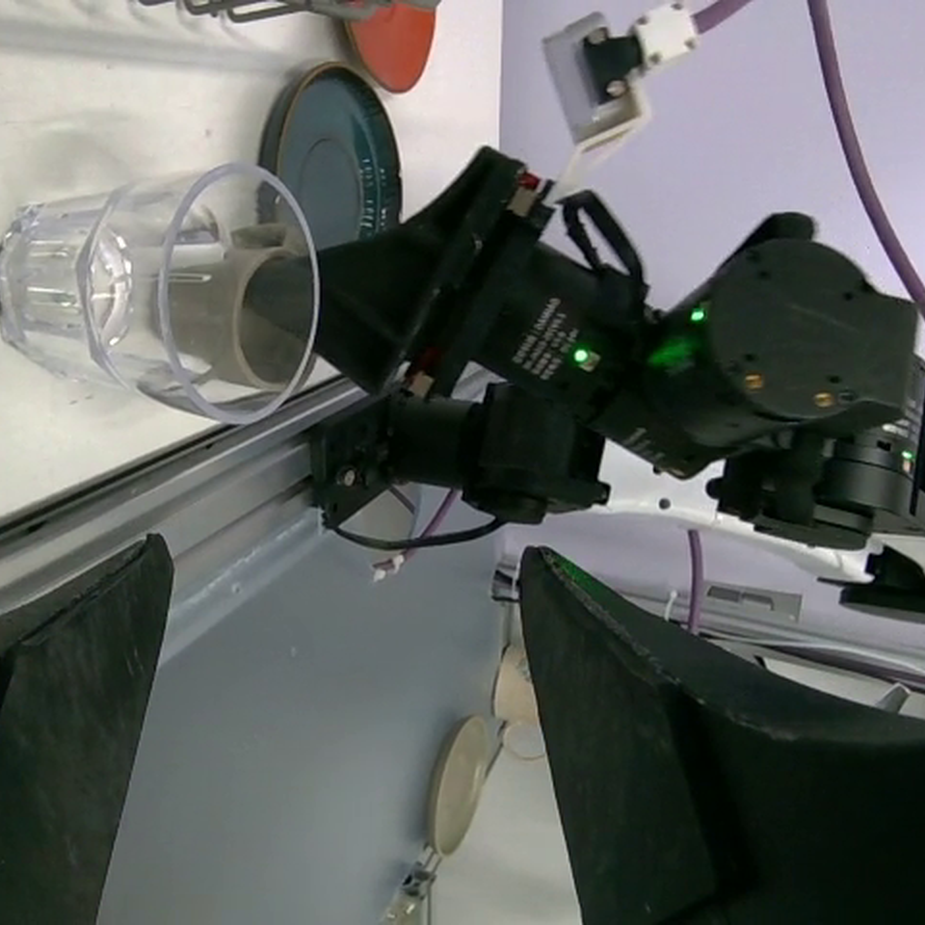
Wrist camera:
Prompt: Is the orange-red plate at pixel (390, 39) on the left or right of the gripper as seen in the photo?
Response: Right

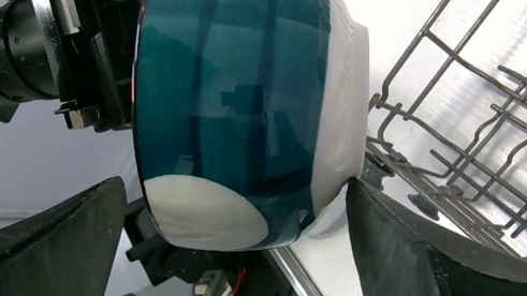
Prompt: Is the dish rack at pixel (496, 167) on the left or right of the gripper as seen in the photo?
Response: Right

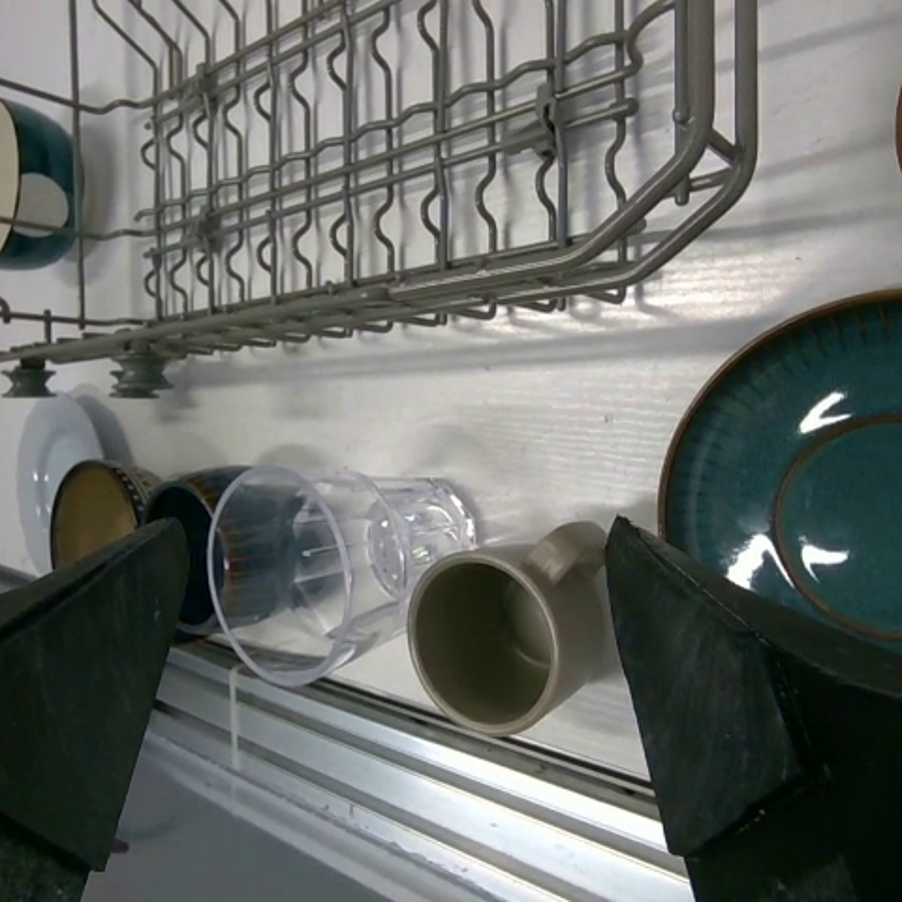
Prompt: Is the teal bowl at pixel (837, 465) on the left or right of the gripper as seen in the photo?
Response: Right

